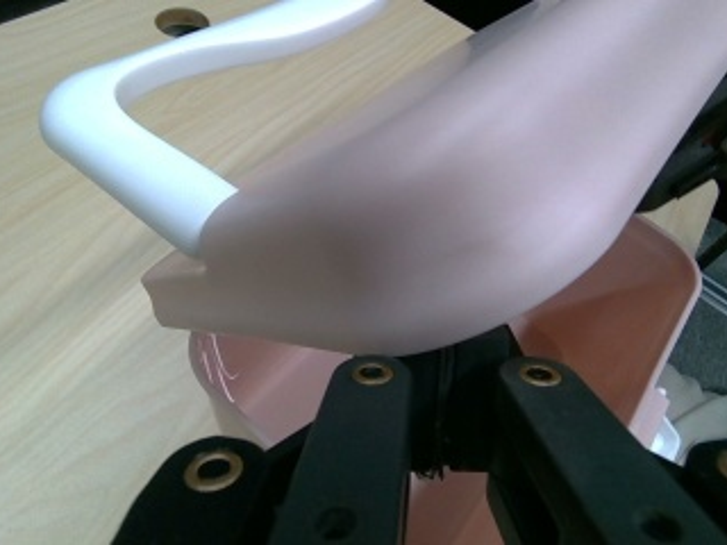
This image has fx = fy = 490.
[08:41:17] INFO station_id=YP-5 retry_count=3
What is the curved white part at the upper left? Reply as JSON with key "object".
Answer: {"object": "handle"}
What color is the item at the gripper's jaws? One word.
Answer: Pink
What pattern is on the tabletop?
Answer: Light wood grain
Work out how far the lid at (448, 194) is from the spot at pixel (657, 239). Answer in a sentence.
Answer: It's about 24 cm.
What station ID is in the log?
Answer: The station ID is YP-5.
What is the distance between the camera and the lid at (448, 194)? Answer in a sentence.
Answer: That's 7 cm.
